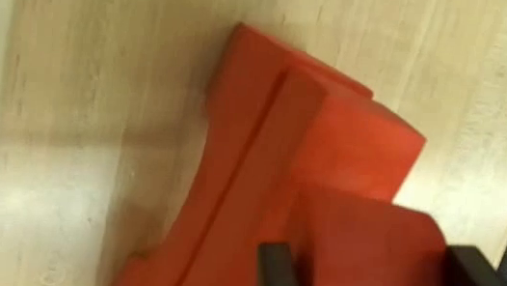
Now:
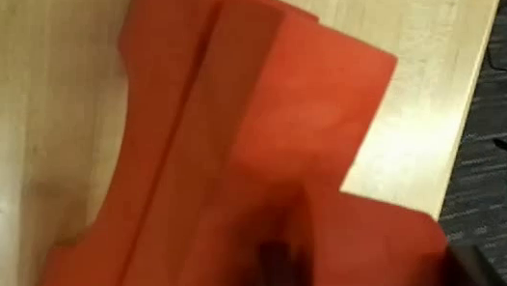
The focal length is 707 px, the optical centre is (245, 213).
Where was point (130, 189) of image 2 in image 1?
[193, 217]
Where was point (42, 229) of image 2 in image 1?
[122, 239]
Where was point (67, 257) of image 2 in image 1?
[138, 267]
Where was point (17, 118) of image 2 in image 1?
[114, 143]
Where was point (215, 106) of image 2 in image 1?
[265, 159]
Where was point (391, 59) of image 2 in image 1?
[418, 138]
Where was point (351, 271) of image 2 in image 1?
moved
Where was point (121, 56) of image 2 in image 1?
[208, 101]
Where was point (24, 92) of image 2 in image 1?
[123, 122]
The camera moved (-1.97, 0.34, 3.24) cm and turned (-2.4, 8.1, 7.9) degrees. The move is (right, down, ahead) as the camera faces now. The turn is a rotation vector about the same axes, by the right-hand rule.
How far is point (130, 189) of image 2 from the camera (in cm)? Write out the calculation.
Same point in image 1: (193, 217)
Lens distortion: small
Without the rotation = (193, 217) rotated by (2.4, -8.1, -7.9) degrees = (90, 201)
Disparity in x = 90 - 130 = -40 px
Pixels from centre = 90 - 245 = -155 px
Depth = (focal length * move right - pixels from centre * move ahead) / disparity = (707 * (-1.97) - (-155) * 3.24) / (-40) = (-1392.79 - (-502.2)) / (-40) = -890.59 / (-40) = 22.3 cm
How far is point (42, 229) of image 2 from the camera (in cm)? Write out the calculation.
Same point in image 1: (122, 239)
Lens distortion: small
Without the rotation = (122, 239) rotated by (2.4, -8.1, -7.9) degrees = (19, 234)
Disparity in x = 19 - 42 = -23 px
Pixels from centre = 19 - 245 = -226 px
Depth = (focal length * move right - pixels from centre * move ahead) / disparity = (707 * (-1.97) - (-226) * 3.24) / (-23) = (-1392.79 - (-732.24)) / (-23) = -660.55 / (-23) = 28.7 cm
